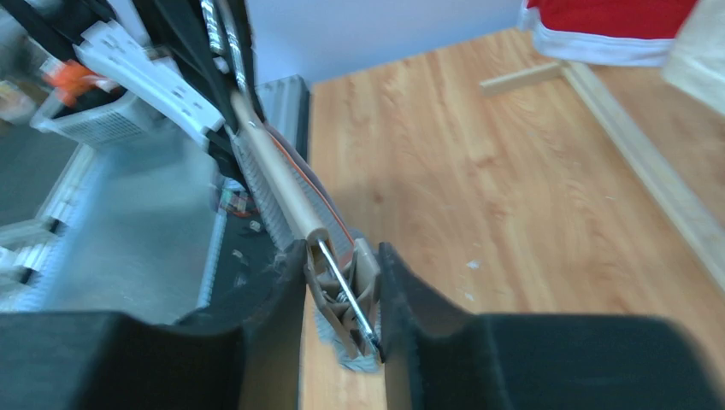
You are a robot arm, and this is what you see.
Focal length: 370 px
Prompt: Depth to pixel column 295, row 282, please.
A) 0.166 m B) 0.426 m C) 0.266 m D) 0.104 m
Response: D)

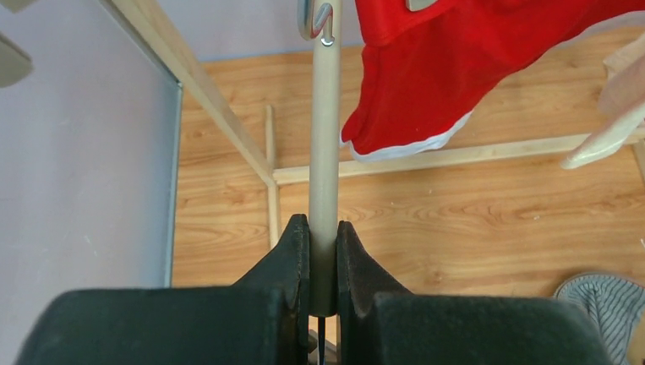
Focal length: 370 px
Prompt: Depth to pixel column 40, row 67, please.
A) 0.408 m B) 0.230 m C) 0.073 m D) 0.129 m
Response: A)

